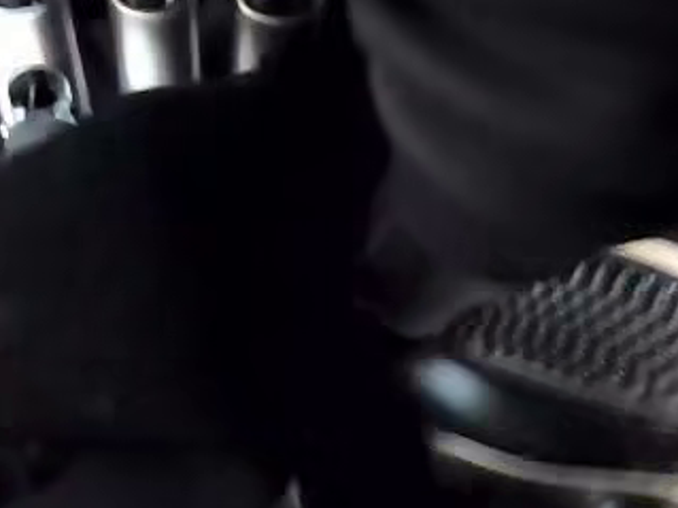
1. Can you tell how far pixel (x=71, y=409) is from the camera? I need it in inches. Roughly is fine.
It's roughly 3 inches from the lens.
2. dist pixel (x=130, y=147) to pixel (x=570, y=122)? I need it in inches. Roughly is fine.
Around 2 inches.
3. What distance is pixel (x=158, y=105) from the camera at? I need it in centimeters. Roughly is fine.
Around 9 centimeters.
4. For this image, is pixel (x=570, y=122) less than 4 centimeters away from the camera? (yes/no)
No.
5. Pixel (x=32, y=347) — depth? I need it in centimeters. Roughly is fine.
Close to 8 centimeters.
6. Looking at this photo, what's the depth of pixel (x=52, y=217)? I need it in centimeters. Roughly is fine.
Estimated at 8 centimeters.
